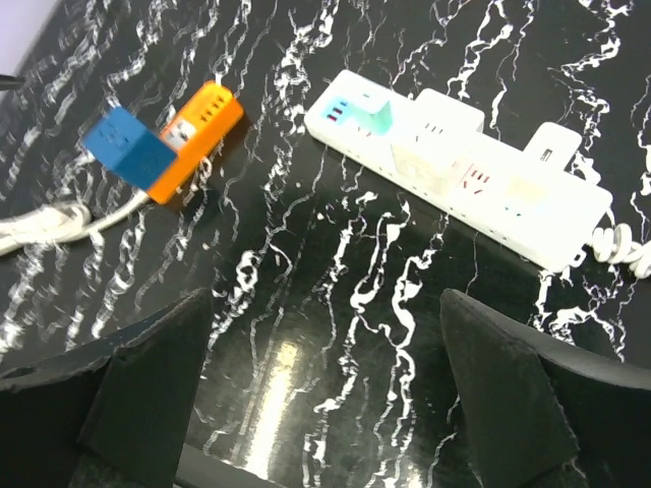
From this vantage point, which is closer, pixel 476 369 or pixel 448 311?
pixel 476 369

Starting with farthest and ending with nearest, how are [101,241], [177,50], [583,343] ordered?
[177,50], [101,241], [583,343]

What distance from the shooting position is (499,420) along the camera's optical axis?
0.322 feet

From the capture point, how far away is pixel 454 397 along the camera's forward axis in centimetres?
34.0

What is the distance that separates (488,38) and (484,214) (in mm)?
233

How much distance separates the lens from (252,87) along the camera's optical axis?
0.51 m

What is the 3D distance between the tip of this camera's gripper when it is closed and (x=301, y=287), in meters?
0.26

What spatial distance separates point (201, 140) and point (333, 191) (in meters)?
0.18

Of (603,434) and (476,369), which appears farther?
(476,369)

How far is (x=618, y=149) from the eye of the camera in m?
0.37

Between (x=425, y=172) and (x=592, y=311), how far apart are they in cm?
18.4

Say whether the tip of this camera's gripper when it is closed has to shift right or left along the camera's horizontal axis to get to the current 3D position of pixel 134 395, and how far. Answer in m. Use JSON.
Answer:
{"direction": "left", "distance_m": 0.043}

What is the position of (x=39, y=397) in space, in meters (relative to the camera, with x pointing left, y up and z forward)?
(0.045, -0.023, 0.061)

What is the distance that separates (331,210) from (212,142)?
18.5 centimetres

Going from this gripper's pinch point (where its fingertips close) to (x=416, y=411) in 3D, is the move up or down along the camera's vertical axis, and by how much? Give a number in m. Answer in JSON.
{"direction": "down", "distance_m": 0.122}

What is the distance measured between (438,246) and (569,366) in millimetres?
316

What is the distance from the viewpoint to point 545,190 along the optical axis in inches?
11.78

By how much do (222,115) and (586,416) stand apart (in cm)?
48.7

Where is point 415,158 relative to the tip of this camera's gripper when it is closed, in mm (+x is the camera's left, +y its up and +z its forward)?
(-74, 95, 184)

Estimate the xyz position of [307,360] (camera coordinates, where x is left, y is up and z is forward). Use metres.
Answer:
(0.021, -0.107, 0.381)

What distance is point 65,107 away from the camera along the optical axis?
1.955 ft

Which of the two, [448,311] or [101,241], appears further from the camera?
[101,241]

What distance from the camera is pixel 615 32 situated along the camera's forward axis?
0.41 m

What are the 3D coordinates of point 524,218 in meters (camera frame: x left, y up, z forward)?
(-0.169, 0.026, 0.344)

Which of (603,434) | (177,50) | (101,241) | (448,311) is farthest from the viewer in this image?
(177,50)

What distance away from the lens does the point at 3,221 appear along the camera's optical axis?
0.55 metres

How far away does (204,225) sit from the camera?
1.514 ft
